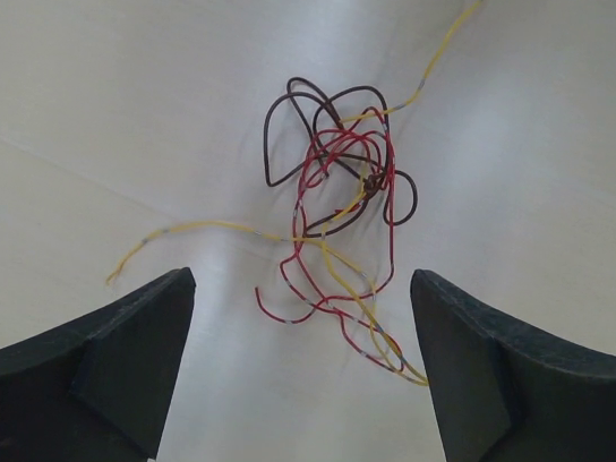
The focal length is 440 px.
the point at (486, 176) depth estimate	23.1 centimeters
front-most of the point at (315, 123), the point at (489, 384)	the point at (489, 384)
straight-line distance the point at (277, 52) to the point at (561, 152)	15.8 centimeters
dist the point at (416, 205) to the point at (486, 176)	4.0 centimeters
